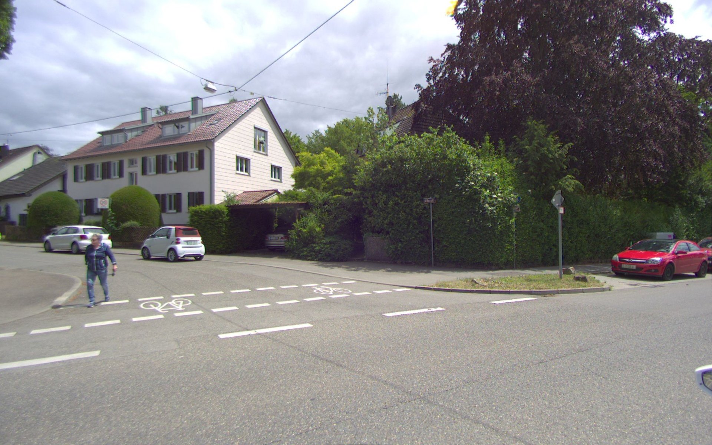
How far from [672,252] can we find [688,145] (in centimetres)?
1440

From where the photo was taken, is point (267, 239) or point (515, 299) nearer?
point (515, 299)

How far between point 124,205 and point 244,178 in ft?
27.5

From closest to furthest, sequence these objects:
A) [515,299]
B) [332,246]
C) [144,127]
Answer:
1. [515,299]
2. [332,246]
3. [144,127]

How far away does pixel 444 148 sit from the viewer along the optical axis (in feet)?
48.8

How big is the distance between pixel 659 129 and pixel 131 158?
35.2 meters

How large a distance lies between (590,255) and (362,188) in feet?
38.9

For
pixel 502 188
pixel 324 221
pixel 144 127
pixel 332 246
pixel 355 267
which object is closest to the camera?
pixel 355 267

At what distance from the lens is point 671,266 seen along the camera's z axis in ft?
43.5

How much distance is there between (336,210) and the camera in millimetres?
18663

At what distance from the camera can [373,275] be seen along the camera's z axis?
12.0 meters

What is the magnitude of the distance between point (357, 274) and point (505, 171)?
8.58 meters

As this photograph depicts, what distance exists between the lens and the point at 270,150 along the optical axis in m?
31.4

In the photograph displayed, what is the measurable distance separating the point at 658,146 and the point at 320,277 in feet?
68.8

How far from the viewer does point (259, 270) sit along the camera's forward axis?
12.6 meters

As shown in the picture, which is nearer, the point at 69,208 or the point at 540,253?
the point at 540,253

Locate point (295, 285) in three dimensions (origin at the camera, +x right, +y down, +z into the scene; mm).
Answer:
(-1730, 1576, 9972)

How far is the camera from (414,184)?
15955 mm

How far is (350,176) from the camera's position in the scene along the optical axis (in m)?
18.7

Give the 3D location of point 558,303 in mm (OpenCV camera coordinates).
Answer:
(4278, 1610, 7833)

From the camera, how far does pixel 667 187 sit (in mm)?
23061

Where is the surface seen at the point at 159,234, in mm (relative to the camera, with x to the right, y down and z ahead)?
(-9026, 405, 16537)
